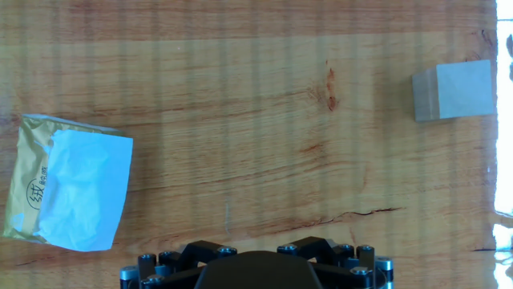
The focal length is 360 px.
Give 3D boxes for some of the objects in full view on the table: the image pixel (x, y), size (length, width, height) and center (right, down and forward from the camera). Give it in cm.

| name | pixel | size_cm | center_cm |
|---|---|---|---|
| white box | [458, 89] | [6.4, 5.8, 6.2] | [22.2, -5.9, 42.0] |

